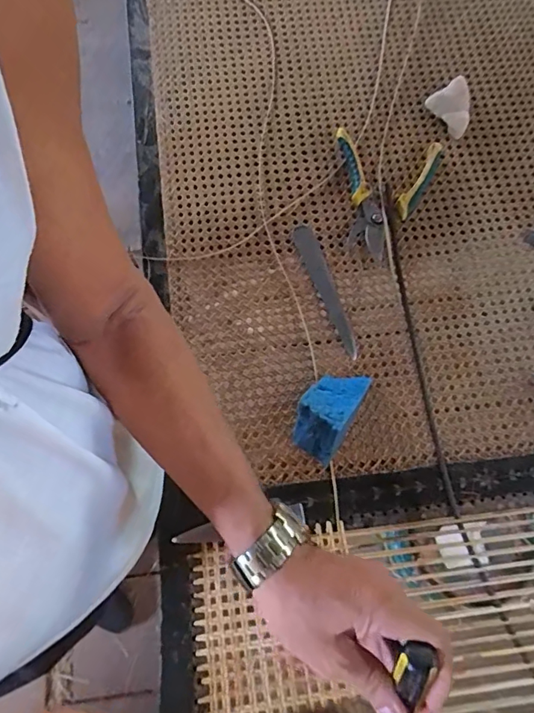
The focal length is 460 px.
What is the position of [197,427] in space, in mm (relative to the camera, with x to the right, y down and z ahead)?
(-52, 52, 338)

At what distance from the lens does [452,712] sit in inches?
16.42

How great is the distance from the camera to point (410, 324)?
576mm

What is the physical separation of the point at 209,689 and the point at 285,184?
22.52 inches

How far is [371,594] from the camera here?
305 mm

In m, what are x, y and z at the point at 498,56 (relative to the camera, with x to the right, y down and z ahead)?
(0.346, -0.449, 0.676)

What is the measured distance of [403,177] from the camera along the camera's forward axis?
2.008 ft

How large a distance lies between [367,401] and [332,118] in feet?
1.32

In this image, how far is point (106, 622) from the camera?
1095mm

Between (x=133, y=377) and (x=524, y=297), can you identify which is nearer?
(x=133, y=377)

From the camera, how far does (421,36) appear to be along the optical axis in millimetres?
668

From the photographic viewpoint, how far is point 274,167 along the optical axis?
0.61 m

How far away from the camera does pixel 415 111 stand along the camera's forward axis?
2.106 ft

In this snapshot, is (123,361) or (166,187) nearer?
(123,361)

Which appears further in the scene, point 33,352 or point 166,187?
point 166,187

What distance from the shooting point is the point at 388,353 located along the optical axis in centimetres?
55.9

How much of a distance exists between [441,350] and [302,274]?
0.20 meters

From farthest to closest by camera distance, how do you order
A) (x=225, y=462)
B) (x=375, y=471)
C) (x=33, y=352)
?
(x=375, y=471)
(x=225, y=462)
(x=33, y=352)

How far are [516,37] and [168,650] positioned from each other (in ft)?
3.07

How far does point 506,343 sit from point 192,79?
0.56 meters

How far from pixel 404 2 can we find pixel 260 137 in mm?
335

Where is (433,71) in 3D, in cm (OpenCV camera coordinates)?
(24.4, -41.7, 66.1)

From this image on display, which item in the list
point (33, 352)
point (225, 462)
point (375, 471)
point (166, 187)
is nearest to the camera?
point (33, 352)
